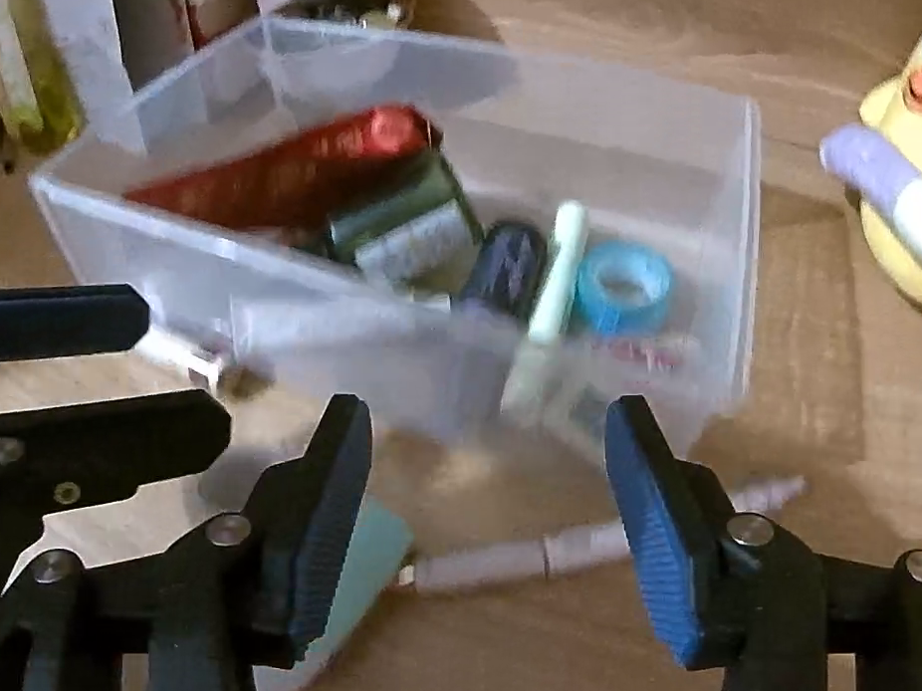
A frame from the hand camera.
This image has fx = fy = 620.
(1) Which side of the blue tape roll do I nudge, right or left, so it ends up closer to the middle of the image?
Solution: right
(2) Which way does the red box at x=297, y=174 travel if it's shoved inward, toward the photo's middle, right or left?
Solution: right
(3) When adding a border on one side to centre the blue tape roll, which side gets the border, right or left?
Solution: right
